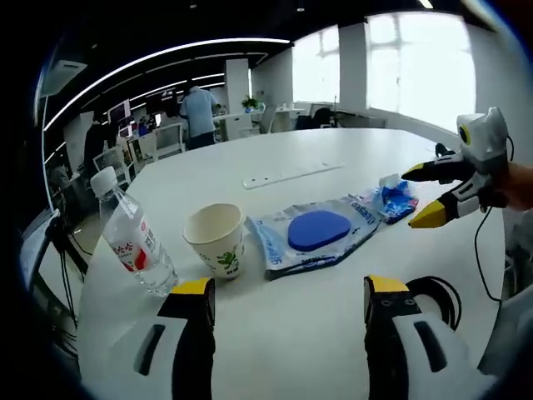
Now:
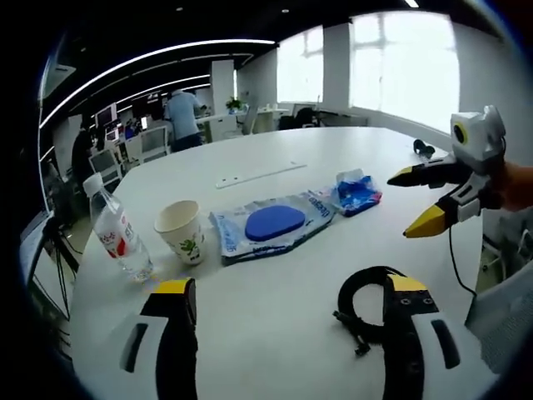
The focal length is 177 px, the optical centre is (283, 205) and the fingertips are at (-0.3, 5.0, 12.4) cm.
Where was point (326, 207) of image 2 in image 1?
[371, 214]
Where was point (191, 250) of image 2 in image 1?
[230, 263]
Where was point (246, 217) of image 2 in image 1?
[287, 223]
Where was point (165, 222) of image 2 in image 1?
[198, 229]
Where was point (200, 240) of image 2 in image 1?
[240, 252]
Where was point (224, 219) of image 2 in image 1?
[262, 225]
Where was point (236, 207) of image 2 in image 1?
[276, 212]
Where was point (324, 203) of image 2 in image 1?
[369, 209]
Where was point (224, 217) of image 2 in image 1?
[262, 222]
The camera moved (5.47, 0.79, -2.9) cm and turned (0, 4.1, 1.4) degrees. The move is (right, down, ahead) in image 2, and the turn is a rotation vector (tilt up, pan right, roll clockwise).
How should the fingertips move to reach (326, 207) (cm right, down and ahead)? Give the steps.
In image 1: (371, 214)
Lens distortion: too large to triangulate
Depth by eye ≈ 32.6 cm
Right of the camera ≈ 8.1 cm
Down from the camera ≈ 0.5 cm
Offset = (right, down, depth) - fingertips = (8.1, 0.5, 32.6) - (-0.3, 5.0, 12.4) = (8.4, -4.5, 20.2) cm
Between the fingers? no
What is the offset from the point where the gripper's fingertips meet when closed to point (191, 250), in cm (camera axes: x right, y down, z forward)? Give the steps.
In image 1: (230, 263)
Lens distortion: too large to triangulate
Depth by eye ≈ 22.2 cm
Right of the camera ≈ -13.0 cm
Down from the camera ≈ 6.4 cm
Offset = (right, down, depth) - fingertips = (-13.0, 6.4, 22.2) - (-0.3, 5.0, 12.4) = (-12.7, 1.4, 9.8) cm
Between the fingers? no
